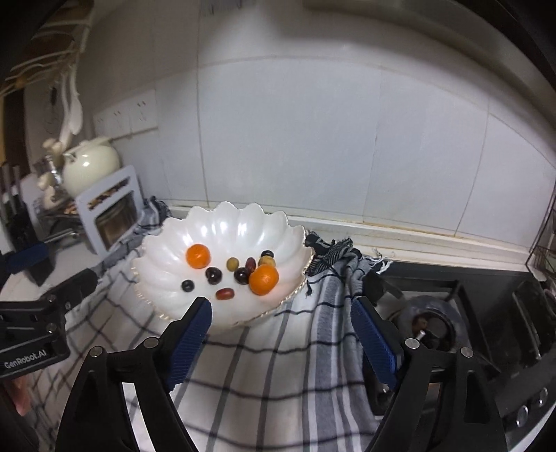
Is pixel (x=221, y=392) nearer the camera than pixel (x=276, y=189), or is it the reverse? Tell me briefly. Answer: Of pixel (x=221, y=392) and pixel (x=276, y=189), the camera is closer to pixel (x=221, y=392).
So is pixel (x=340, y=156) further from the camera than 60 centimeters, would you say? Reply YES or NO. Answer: NO
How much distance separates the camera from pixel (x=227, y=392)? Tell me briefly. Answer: The z-distance from the camera to pixel (x=227, y=392) is 19.6 centimeters.
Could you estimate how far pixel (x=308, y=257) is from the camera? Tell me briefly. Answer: From the viewpoint of this photo, pixel (x=308, y=257) is 30.7 centimeters away.
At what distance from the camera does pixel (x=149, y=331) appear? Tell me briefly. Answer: The depth of pixel (x=149, y=331) is 25.0 centimeters.
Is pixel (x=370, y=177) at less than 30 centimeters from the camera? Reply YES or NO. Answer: NO
